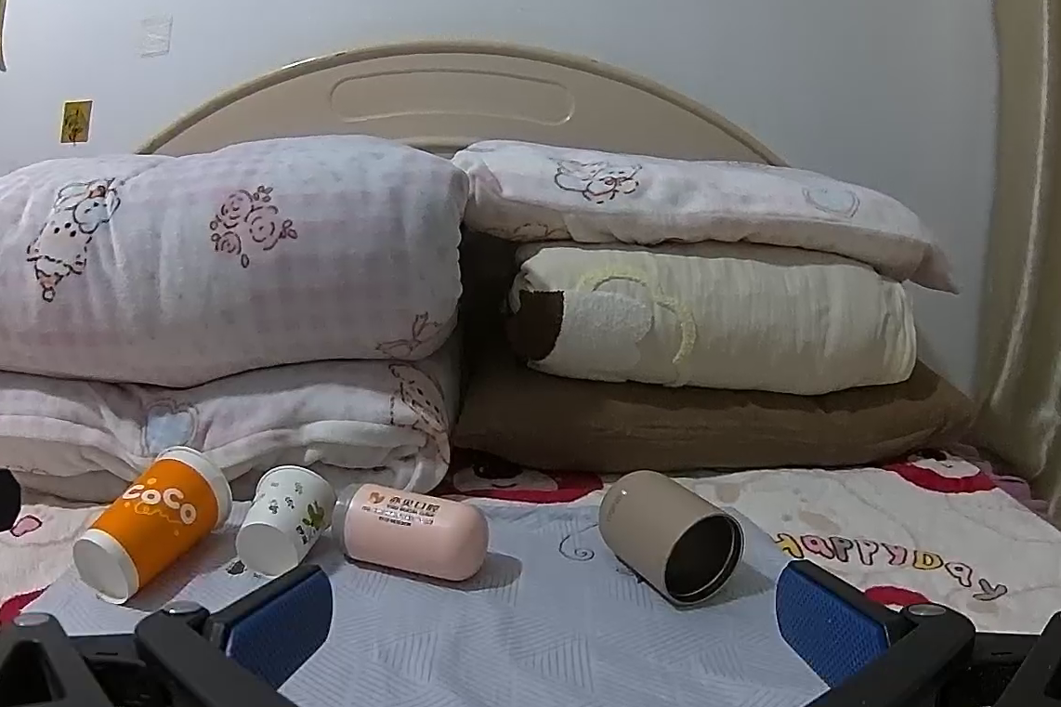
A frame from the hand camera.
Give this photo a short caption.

Drink containers lying on a bed

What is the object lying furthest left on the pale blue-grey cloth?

It is an orange and white CoCo drink cup lying on its side.

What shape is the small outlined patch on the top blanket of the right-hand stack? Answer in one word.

Heart

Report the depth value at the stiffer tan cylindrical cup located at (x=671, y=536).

~48.1 centimetres

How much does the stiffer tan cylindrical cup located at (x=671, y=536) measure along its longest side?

~12.0 centimetres

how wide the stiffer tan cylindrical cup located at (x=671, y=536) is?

~7.6 centimetres

